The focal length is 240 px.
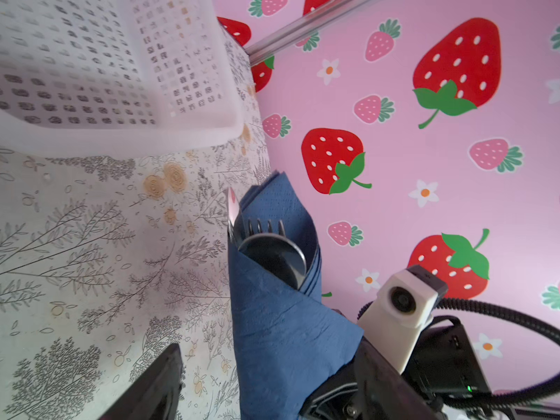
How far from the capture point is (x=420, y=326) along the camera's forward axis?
0.619 ft

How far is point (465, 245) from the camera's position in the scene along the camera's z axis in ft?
1.906

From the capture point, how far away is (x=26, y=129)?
4.08 inches

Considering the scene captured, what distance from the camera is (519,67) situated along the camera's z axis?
0.526 metres

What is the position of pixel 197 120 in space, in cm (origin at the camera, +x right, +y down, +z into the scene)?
(-10.8, -10.7, 30.4)

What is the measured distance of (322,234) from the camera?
0.704m

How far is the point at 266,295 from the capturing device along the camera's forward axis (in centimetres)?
11.6

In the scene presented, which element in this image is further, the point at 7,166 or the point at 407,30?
the point at 407,30

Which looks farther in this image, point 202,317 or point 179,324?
point 202,317

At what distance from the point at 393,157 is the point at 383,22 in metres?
0.309

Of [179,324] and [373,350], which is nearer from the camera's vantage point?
[373,350]

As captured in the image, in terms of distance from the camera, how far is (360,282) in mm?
676

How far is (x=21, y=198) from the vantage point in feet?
0.564

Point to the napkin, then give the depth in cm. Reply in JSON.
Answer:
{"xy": [271, 327], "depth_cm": 12.2}

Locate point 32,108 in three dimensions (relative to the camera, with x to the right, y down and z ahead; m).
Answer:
(-0.203, -0.078, 0.186)

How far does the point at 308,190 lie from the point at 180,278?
0.481 meters

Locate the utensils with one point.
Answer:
[271,250]

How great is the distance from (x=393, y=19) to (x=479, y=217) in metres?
0.489

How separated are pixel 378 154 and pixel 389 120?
0.264 ft
